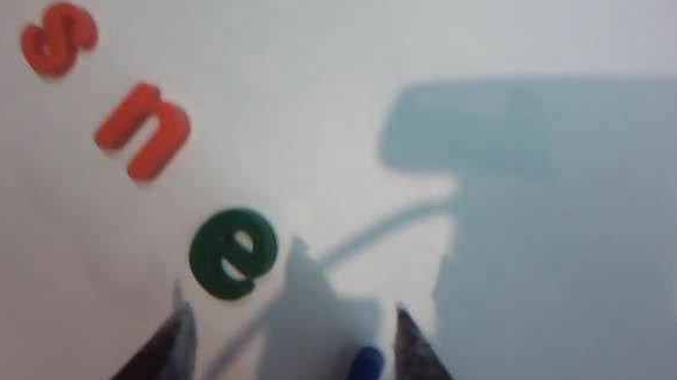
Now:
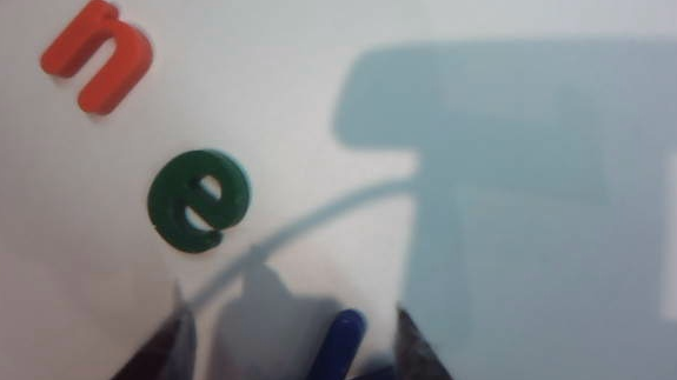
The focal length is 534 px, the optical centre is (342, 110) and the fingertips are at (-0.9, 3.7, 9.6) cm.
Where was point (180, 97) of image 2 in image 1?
[215, 162]
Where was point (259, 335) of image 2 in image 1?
[289, 372]
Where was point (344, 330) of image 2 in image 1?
[365, 367]
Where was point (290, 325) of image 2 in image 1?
[315, 363]
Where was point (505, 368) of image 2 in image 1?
out of view
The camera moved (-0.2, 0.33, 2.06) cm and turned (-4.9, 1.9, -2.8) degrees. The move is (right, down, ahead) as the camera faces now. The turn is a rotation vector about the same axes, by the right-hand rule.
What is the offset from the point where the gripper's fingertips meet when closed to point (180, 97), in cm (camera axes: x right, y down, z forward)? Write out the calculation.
Match in image 1: (215, 162)
Lens distortion: small
With the camera's turn undone = (215, 162) rotated by (4.9, -1.9, 2.8) degrees = (195, 110)
Disparity in x = 195 − 180 = 15 px
Pixels from centre = 195 − 342 = -147 px
Depth = (focal length × move right − pixels from centre × move ahead) / disparity = (534 × (-0.2) − (-147) × 2.06) / 15 = (-106.8 − (-302.82)) / 15 = 196.02 / 15 = 13.1 cm
Right of the camera = (x − centre x) × depth / focal length = (180 − 342) × 13.1 / 534 = -4.0 cm
Down from the camera = (y − centre y) × depth / focal length = (97 − 110) × 13.1 / 534 = -0.3 cm
Offset = (right, down, depth) − fingertips = (-4.0, -0.3, 13.1) − (-0.9, 3.7, 9.6) = (-3.1, -4.0, 3.5) cm
Between the fingers? no
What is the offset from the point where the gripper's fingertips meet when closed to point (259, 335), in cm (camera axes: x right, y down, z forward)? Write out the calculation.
Match in image 1: (289, 372)
Lens distortion: small
With the camera's turn undone = (289, 372) rotated by (4.9, -1.9, 2.8) degrees = (262, 315)
Disparity in y = 315 − 335 = -20 px
Pixels from centre = 315 − 110 = 205 px
Depth = (focal length × move down − pixels from centre × move ahead) / disparity = (534 × 0.33 − 205 × 2.06) / (-20) = (176.22 − 422.3) / (-20) = -246.08 / (-20) = 12.3 cm
Right of the camera = (x − centre x) × depth / focal length = (259 − 342) × 12.3 / 534 = -1.9 cm
Down from the camera = (y − centre y) × depth / focal length = (335 − 110) × 12.3 / 534 = 5.2 cm
Offset = (right, down, depth) − fingertips = (-1.9, 5.2, 12.3) − (-0.9, 3.7, 9.6) = (-1.0, 1.5, 2.7) cm
Between the fingers? no
